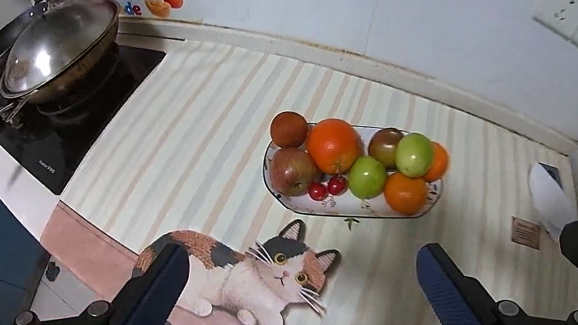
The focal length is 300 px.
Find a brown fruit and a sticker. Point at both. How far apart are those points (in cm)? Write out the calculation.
Brown fruit: at (289, 127), depth ≈ 41.7 cm
Sticker: at (525, 233), depth ≈ 40.5 cm
Offset across the image ≈ 44.3 cm
Depth offset = 41.7 − 40.5 = 1.2 cm
Straight-line distance = √(offset across the image² + depth offset²) = √(44.3² + 1.2²) = 44.3 cm
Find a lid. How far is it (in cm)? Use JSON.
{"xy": [61, 35], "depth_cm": 39.6}
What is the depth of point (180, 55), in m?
0.608
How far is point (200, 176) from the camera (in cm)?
45.3
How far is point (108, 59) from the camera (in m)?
0.499
